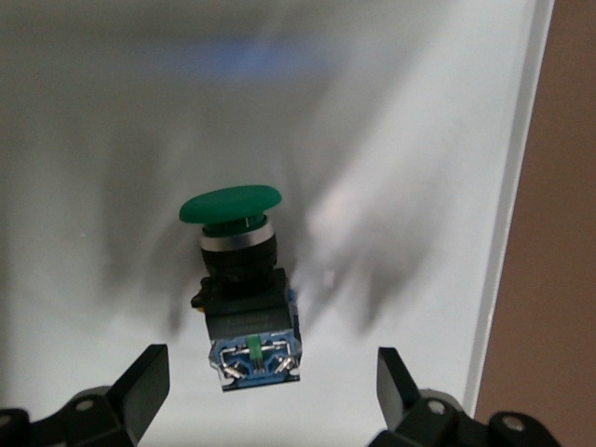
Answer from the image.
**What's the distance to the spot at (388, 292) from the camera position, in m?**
0.174 m.

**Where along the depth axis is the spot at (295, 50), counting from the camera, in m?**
0.149 m.

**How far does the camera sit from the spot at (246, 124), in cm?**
15.4 cm.

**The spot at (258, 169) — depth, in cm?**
15.8 cm.

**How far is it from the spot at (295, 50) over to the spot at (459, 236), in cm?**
11.1 cm.

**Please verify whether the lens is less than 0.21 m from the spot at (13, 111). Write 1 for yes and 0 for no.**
1

